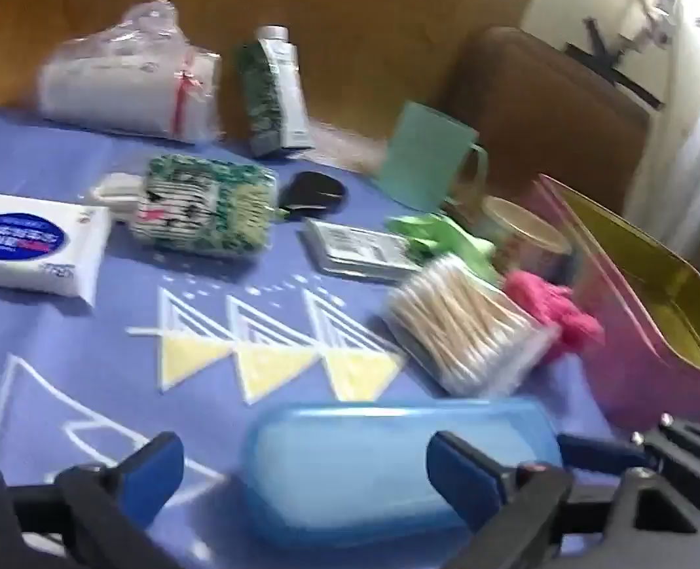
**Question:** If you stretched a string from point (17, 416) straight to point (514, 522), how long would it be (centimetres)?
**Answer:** I get 16.9 centimetres.

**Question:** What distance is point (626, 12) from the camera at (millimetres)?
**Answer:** About 515 millimetres from the camera.

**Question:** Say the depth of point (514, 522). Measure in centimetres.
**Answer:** Estimated at 7.4 centimetres.

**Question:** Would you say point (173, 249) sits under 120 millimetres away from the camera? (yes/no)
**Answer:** no

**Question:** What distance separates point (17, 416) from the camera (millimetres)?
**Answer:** Its depth is about 146 millimetres.

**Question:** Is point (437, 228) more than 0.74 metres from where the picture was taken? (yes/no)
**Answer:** no

